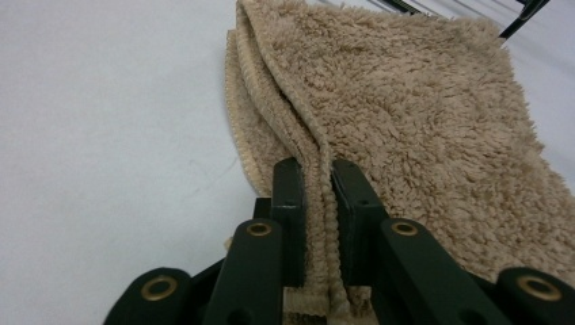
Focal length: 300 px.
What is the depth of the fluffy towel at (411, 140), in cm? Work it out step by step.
Physical size ≈ 10.6 cm
Edge pixels: (247, 173), (528, 118)
Apparent size = √((528 - 247)² + (173 - 118)²) = 286 px
Depth = focal length · physical size / apparent size = 300 · 10.6 / 286 = 11.1 cm
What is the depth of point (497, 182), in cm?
9.7
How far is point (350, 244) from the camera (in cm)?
7.4
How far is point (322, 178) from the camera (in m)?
0.090
